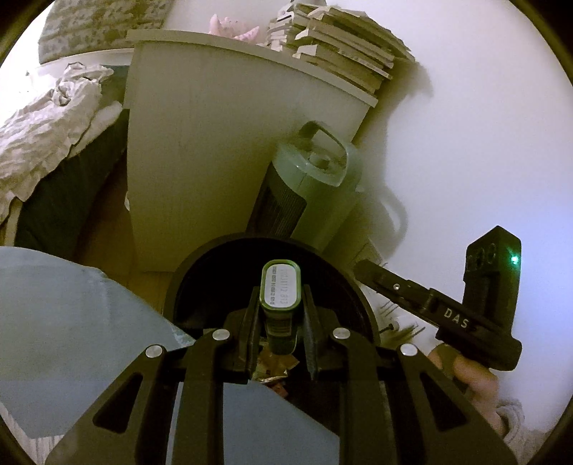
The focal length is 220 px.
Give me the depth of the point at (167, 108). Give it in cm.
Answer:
Approximately 35.0 cm
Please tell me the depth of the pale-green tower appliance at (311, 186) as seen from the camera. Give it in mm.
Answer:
Approximately 361 mm
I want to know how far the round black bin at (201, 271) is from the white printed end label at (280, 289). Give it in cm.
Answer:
Approximately 17.9 cm
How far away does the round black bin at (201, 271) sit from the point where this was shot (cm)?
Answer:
Approximately 25.7 cm
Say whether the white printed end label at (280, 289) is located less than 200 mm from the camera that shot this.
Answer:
Yep
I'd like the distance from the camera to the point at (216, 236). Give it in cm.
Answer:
Approximately 65.4 cm
